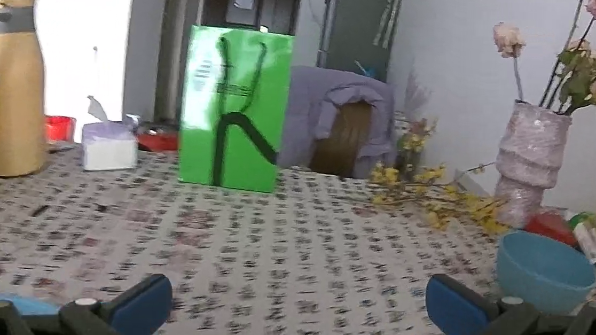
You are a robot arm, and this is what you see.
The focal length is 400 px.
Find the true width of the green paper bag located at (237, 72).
Roughly 18.3 centimeters.

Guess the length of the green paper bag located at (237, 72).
Roughly 28.6 centimeters.

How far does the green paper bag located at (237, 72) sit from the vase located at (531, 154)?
Roughly 58.3 centimeters.

